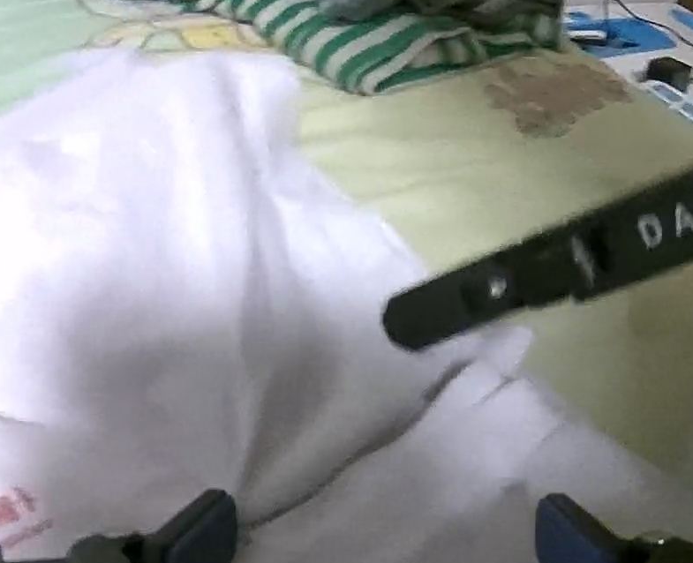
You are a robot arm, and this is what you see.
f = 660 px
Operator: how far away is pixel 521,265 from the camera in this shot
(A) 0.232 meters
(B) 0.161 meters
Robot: (B)
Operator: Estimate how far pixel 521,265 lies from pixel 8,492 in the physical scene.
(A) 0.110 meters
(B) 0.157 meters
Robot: (B)
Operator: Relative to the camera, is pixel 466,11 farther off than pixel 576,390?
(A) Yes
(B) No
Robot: (A)
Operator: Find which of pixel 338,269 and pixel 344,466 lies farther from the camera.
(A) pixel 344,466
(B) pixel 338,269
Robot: (B)
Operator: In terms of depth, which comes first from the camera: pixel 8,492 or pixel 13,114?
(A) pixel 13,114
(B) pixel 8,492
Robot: (B)
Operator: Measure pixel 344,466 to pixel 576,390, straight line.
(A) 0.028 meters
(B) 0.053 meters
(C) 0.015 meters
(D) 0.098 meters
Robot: (D)
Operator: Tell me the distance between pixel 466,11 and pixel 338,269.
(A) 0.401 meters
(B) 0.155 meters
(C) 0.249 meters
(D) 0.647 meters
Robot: (C)
